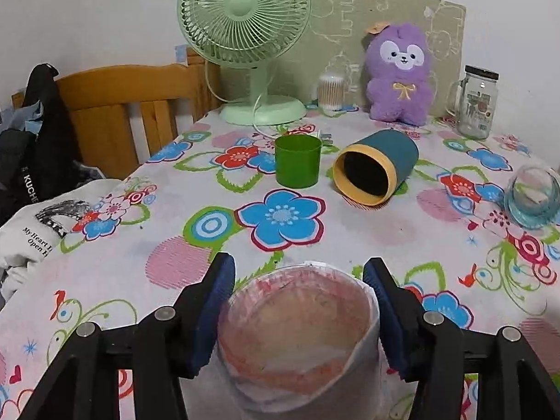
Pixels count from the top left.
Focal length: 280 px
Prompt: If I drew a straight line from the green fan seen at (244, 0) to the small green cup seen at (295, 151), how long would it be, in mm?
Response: 261 millimeters.

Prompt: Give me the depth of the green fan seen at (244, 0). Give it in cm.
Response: 35.1 centimeters.

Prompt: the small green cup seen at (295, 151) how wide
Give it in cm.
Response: 4.8 centimeters.

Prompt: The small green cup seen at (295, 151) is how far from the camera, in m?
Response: 0.292 meters.

